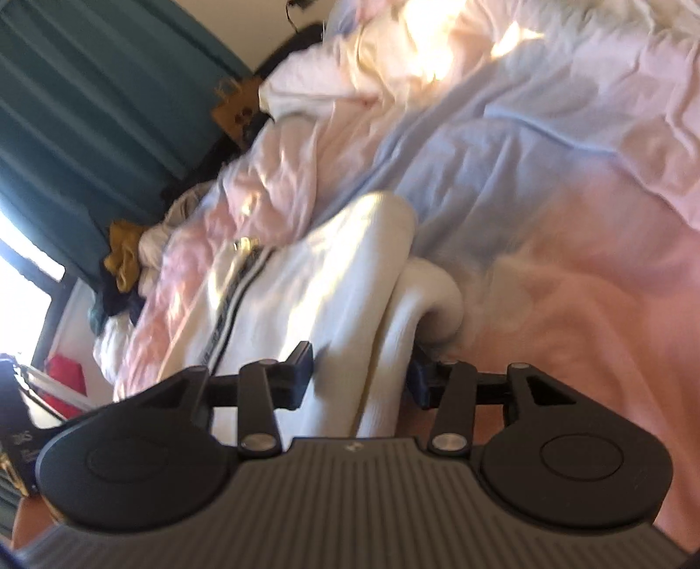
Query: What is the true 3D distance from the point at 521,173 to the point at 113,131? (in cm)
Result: About 171.6 centimeters apart.
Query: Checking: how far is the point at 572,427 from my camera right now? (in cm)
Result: Approximately 5.3 centimeters.
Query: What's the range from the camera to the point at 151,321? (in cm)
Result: The camera is 43.3 centimeters from the point at 151,321.
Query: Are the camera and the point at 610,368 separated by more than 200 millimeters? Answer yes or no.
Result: no
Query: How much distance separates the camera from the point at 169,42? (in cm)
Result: Around 127.4 centimeters.
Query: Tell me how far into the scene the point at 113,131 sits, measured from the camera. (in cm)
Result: 114.2 centimeters or so.
